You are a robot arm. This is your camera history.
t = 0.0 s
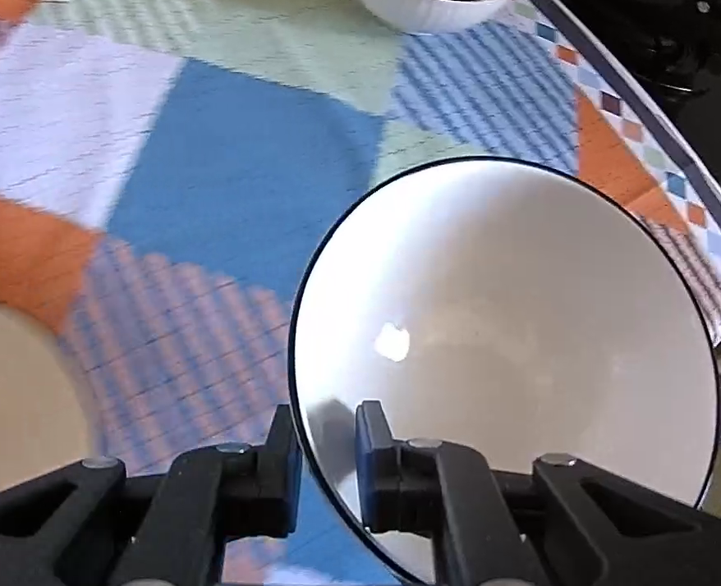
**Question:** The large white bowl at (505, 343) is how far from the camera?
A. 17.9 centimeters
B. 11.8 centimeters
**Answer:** A.

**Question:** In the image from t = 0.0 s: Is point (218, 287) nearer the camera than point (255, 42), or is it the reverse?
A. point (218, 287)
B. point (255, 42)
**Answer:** A.

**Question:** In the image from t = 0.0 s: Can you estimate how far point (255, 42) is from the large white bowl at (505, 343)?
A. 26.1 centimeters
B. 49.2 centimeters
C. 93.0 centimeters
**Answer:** A.

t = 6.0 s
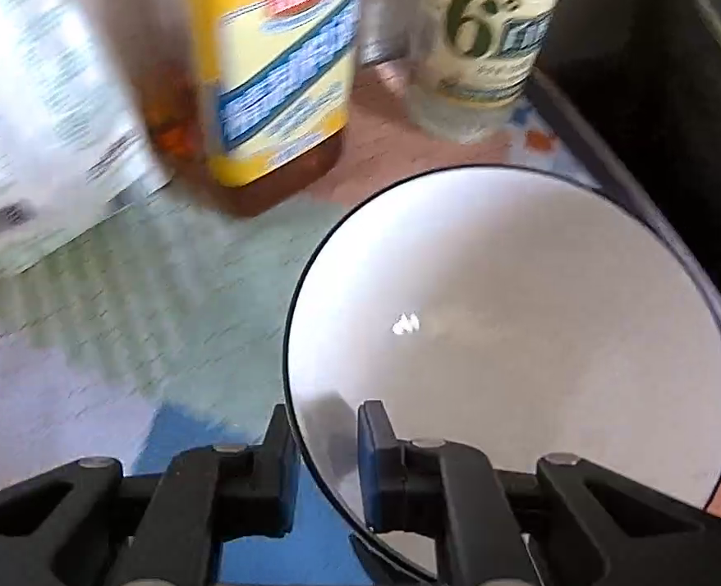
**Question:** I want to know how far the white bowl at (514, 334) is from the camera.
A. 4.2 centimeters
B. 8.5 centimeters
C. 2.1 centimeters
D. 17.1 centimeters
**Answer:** D.

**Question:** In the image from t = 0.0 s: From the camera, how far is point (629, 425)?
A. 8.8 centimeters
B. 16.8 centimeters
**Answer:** B.

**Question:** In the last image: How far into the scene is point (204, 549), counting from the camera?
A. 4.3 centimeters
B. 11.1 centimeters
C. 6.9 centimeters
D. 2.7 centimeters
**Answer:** C.

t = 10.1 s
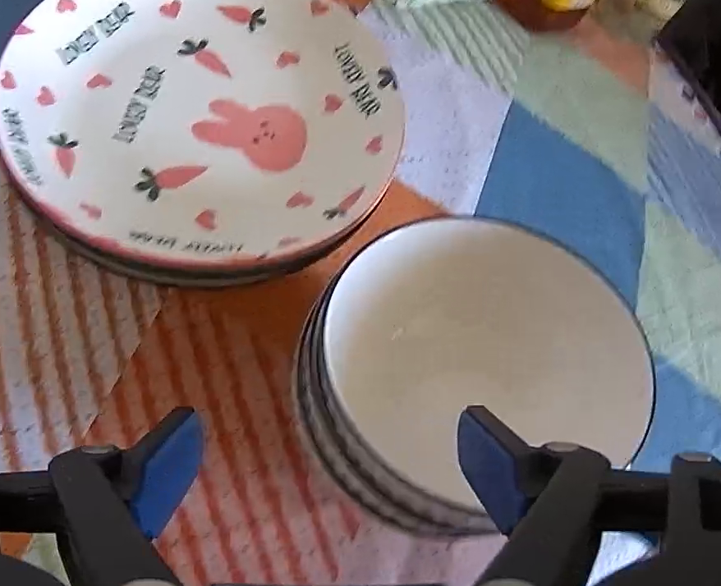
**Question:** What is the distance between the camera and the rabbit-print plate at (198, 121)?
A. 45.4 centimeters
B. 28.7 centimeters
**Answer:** B.

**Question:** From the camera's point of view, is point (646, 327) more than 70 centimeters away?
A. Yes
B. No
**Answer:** B.

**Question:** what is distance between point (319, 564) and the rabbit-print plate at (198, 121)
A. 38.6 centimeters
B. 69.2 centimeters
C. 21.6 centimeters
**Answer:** C.

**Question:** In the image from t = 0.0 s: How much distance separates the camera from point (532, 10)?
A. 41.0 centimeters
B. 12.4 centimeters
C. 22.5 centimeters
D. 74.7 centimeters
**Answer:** A.

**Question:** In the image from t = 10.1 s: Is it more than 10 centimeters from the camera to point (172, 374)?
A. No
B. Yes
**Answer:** B.

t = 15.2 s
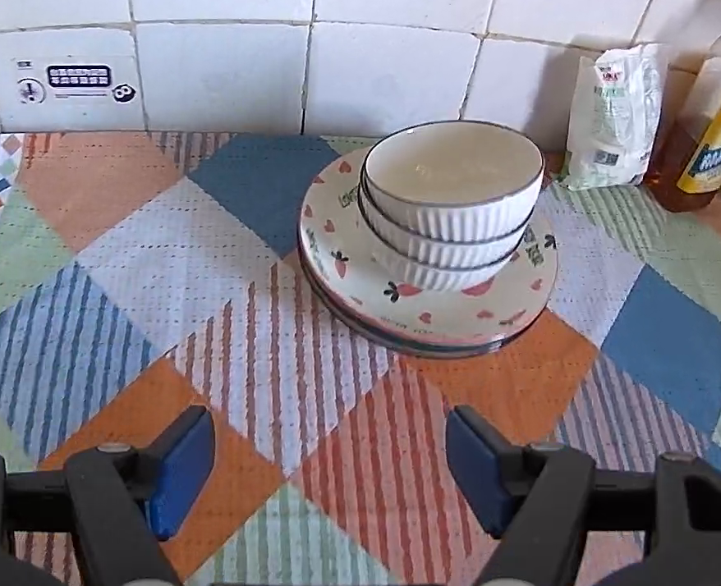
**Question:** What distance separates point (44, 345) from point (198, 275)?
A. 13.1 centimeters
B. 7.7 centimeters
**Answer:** A.

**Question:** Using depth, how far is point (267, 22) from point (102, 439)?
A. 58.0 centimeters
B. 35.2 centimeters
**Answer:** B.

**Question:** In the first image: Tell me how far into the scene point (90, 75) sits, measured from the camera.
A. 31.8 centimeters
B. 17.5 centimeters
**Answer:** A.

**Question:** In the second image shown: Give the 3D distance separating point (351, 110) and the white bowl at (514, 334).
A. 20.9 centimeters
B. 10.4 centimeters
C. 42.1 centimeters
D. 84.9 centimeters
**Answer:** A.

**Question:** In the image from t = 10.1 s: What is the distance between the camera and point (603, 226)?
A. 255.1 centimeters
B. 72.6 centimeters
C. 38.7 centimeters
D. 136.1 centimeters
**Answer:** C.

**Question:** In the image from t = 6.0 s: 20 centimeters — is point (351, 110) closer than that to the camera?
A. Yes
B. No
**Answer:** B.

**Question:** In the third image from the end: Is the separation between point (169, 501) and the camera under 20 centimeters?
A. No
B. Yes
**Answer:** B.

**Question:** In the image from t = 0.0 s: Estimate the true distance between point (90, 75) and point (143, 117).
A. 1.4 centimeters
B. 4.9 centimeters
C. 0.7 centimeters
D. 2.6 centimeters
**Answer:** B.

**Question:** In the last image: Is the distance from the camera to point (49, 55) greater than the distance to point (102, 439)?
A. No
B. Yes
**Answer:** B.

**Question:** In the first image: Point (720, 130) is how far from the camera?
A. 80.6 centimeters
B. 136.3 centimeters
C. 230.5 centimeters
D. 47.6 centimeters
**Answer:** D.

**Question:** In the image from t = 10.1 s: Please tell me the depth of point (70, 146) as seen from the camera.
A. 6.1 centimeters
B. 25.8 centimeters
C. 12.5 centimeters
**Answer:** B.

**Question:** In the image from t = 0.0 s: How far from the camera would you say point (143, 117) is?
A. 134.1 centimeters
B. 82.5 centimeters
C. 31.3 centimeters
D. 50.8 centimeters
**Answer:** C.

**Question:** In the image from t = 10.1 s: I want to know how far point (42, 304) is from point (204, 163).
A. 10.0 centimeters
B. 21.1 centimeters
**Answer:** A.

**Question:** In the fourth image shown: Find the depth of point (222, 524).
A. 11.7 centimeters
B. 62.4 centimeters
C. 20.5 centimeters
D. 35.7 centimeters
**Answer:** D.

